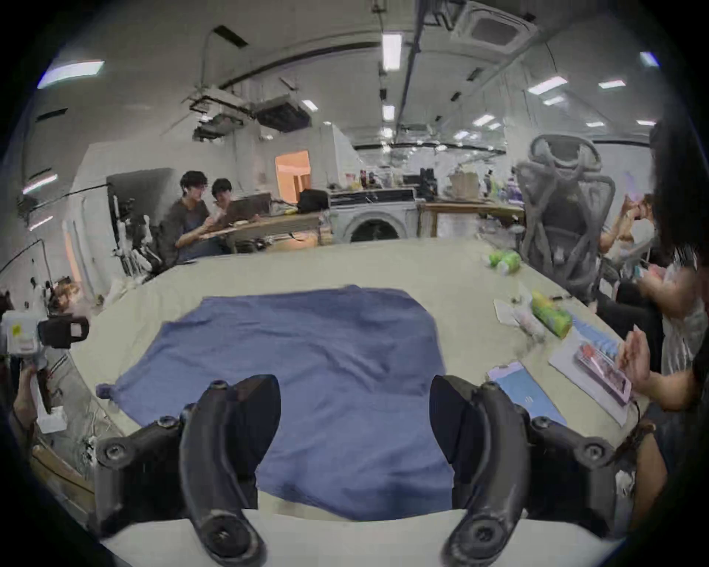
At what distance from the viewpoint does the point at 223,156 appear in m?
4.541

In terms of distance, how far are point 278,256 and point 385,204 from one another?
2.478ft

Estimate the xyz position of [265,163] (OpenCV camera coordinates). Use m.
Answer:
(-2.746, -3.695, 5.421)

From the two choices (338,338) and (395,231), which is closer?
(338,338)

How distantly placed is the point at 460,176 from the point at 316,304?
53.30 inches

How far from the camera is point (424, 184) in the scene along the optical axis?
7.302 m

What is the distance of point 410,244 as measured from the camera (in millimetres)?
1003

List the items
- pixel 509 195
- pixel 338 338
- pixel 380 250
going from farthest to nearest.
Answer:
pixel 509 195 → pixel 380 250 → pixel 338 338

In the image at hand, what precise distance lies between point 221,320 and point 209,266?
0.754 metres

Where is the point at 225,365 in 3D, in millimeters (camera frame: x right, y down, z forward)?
(-237, 150, 321)

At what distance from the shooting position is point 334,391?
0.890 feet

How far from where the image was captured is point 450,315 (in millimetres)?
418

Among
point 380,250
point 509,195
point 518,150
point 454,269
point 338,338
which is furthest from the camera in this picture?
point 518,150

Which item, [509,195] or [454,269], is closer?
[454,269]

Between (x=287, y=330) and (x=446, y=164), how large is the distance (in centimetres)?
870.5

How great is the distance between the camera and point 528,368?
24.6 cm

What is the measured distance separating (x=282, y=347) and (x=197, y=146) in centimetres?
628.4

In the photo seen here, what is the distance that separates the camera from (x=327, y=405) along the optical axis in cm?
25.1

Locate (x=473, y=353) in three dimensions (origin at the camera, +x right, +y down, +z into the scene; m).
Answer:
(0.203, 0.119, 0.309)

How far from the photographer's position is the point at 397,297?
1.451 ft

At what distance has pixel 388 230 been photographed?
1.414 meters

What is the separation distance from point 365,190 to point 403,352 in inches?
48.68

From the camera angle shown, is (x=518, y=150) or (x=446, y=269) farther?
(x=518, y=150)
